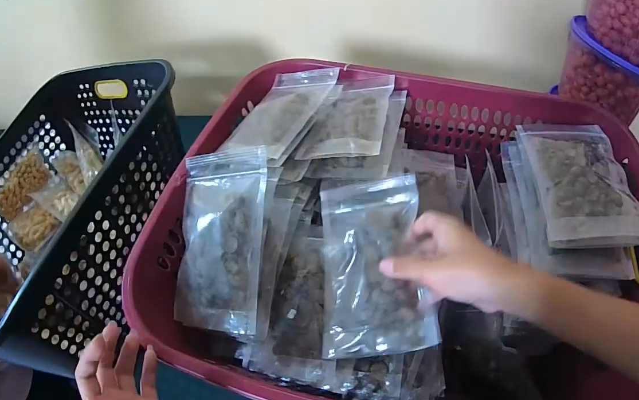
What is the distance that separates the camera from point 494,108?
0.445m

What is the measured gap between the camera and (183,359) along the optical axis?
0.775ft

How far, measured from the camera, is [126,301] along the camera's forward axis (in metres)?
0.264

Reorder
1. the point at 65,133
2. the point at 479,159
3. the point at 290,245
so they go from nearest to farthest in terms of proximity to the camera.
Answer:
the point at 290,245
the point at 479,159
the point at 65,133

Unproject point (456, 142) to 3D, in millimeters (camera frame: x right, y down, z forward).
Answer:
(208, -88, 501)

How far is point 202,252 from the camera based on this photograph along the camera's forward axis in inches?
12.28

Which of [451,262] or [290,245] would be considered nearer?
[451,262]

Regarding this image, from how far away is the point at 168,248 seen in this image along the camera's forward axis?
1.088 feet

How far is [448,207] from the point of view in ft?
1.429

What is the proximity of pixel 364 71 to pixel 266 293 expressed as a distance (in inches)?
12.74

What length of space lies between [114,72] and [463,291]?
2.268 ft

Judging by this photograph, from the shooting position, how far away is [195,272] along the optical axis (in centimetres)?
30.7

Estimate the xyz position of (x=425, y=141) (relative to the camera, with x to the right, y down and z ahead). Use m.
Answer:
(0.162, -0.090, 0.518)

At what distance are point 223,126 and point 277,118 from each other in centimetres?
7.1

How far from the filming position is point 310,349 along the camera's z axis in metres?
0.305

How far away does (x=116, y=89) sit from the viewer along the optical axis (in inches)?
23.09

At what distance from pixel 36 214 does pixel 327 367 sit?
632 millimetres

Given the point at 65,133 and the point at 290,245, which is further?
the point at 65,133

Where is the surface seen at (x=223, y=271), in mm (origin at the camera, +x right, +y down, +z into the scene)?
(-85, 63, 299)

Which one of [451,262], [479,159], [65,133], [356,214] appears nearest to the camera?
[451,262]

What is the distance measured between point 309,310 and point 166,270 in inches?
5.84

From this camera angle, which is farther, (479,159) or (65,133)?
(65,133)

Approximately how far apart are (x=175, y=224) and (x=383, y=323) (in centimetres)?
22.4
